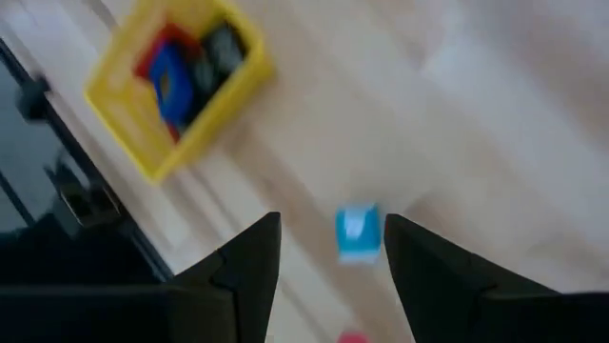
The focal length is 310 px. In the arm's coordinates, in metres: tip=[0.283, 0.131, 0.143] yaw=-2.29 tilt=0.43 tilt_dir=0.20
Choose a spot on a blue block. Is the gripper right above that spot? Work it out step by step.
Blue block: pixel (359, 233)
Spot straight below the gripper: (383, 179)
Offset right in the picture ~ -0.012 m
Offset up in the picture ~ -0.037 m
Picture right, in the arm's axes = (cos(yaw), sin(yaw)) = (cos(-2.29), sin(-2.29)) = (-0.659, -0.752)
Picture up, in the arm's axes = (-sin(yaw), cos(yaw)) = (0.752, -0.659)
Move = offset right * picture right + offset up * picture up = -0.012 * (-0.659, -0.752) + (-0.037) * (0.752, -0.659) = (-0.020, 0.033) m
Target = tip + move = (0.283, 0.131) + (-0.020, 0.033) = (0.263, 0.164) m
Length of the move = sqrt((-0.020)**2 + 0.033**2) = 0.039 m
Lined up (within 0.02 m)? 0.039 >= 0.02, so no
